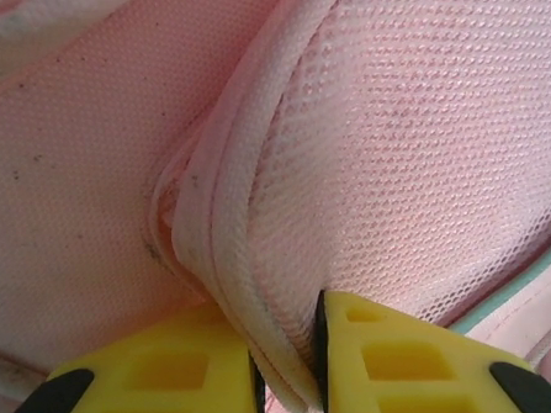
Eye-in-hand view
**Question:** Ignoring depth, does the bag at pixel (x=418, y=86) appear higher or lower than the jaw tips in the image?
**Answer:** Higher.

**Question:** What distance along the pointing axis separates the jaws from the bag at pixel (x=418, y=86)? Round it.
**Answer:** 1cm.

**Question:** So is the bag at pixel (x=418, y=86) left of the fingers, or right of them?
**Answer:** Right.

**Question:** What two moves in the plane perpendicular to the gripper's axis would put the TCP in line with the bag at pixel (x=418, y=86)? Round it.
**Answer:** Right by 2cm, then up by 4cm.

